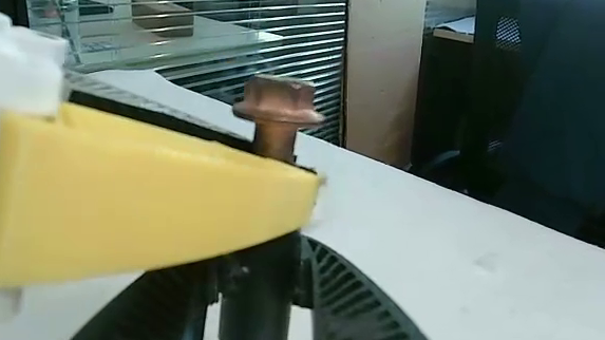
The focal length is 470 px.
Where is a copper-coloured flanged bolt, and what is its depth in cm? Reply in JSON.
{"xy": [280, 104], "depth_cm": 11.8}
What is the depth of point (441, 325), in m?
0.314
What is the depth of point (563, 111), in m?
0.614
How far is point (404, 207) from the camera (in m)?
0.447
